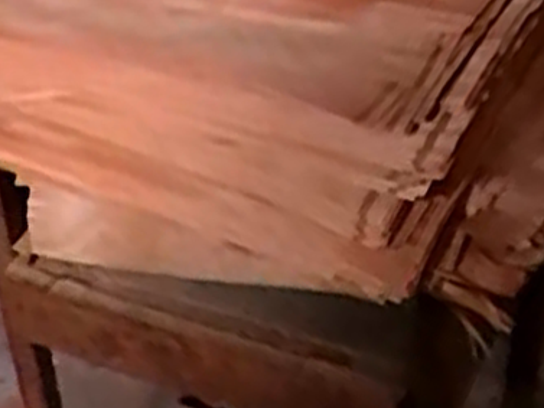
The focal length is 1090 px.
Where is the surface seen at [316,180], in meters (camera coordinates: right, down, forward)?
(0.039, -0.020, 0.971)

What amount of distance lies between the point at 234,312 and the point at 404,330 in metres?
0.188

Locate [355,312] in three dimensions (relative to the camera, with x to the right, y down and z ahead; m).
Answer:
(0.086, 0.112, 1.121)

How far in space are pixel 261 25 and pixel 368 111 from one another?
0.150 meters

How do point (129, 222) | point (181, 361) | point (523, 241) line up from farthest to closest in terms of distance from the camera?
1. point (181, 361)
2. point (129, 222)
3. point (523, 241)

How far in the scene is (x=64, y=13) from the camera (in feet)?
3.938

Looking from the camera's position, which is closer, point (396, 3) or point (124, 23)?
point (396, 3)

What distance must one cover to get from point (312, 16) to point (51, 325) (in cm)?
47.9

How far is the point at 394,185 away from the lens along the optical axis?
37.40 inches

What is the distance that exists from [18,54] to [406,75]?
42.6 cm

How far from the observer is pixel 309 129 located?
974 millimetres

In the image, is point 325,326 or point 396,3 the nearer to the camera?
point 396,3

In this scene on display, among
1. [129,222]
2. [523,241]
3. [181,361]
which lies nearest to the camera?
[523,241]

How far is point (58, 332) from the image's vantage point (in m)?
1.266

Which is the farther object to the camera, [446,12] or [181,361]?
[181,361]

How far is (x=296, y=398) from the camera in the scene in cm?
111.5

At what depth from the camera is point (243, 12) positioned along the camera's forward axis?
3.701 feet

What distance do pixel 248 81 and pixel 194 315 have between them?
0.297 m

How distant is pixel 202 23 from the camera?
1092mm

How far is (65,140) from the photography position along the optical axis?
1.071m

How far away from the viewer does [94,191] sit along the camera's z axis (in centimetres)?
104.5

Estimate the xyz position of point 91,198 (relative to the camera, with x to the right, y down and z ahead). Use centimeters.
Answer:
(-17.6, -0.6, 105.5)

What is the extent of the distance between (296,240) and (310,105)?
11.9 cm
